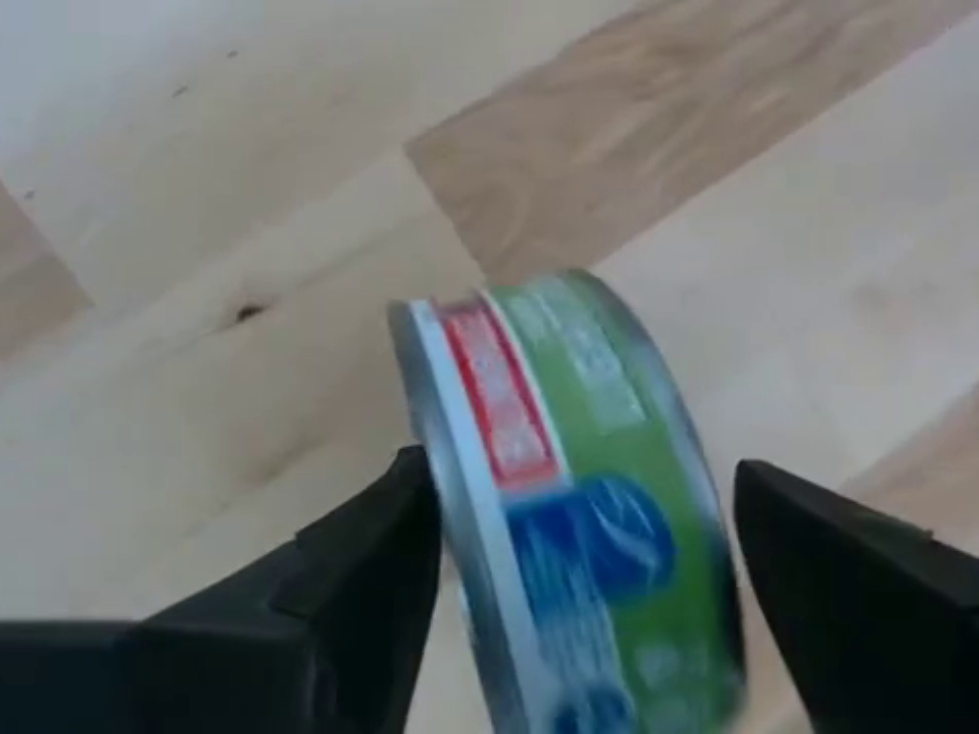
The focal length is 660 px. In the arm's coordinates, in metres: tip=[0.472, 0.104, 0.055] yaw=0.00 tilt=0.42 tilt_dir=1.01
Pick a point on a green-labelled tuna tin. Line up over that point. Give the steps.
Green-labelled tuna tin: at (553, 427)
Spot straight below the gripper: (599, 485)
Error right in the picture ≈ -0.014 m
Error up in the picture ≈ 0.012 m
Picture right, in the arm's axes = (cos(yaw), sin(yaw)) = (cos(0.00), sin(0.00)) = (1.000, 0.000)
Picture up, in the arm's axes = (-sin(yaw), cos(yaw)) = (0.000, 1.000)
Move = error right * picture right + error up * picture up = -0.014 * (1.000, 0.000) + 0.012 * (0.000, 1.000) = (-0.014, 0.012) m
Target = tip + move = (0.472, 0.104) + (-0.014, 0.012) = (0.458, 0.116) m
Distance to move = sqrt((-0.014)^2 + 0.012^2) = 0.018 m
Lined up before moving (within 0.02 m)? 0.018 < 0.02, so yes
